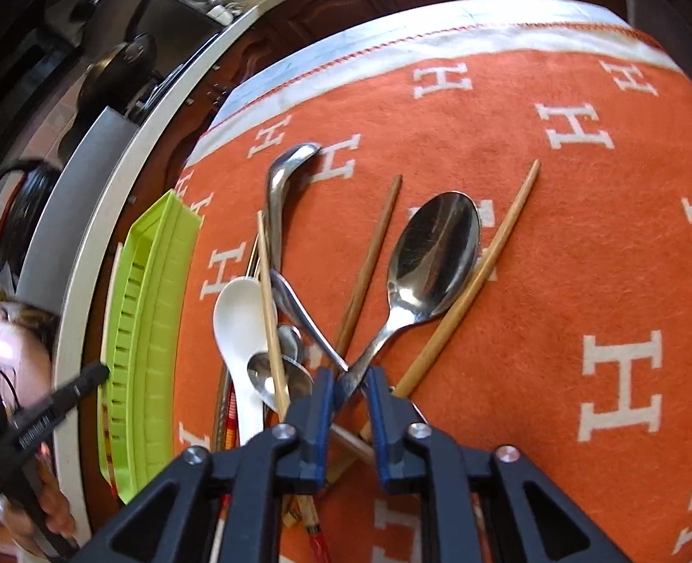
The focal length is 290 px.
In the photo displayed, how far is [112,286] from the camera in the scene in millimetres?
254

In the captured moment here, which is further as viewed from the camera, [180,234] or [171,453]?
[180,234]

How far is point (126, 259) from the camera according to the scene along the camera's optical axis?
0.903ft

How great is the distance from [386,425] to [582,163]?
16.4cm

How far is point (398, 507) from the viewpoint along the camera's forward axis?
0.102 meters

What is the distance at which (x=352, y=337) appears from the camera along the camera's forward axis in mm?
145

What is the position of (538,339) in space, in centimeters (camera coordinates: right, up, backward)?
(8.1, -2.3, -10.1)

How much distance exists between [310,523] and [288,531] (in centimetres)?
3.3

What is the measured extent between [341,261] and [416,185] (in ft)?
0.202

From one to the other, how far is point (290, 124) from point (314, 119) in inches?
1.28

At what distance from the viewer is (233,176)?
26.9 centimetres

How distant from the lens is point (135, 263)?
0.939ft

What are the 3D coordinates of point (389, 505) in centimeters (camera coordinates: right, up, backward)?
(2.0, -10.3, -10.4)

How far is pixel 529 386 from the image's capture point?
97mm

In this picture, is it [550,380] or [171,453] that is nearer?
[550,380]

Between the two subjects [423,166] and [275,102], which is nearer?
[423,166]

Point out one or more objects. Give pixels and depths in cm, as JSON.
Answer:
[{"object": "steel ladle", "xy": [281, 181], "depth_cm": 18.6}, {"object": "green tray", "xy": [148, 314], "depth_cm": 20.1}, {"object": "large steel spoon", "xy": [436, 252], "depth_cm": 12.1}, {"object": "orange cloth", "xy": [561, 267], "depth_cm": 10.5}, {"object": "white ceramic spoon", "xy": [238, 323], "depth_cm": 16.7}]

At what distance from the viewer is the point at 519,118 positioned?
0.138 meters
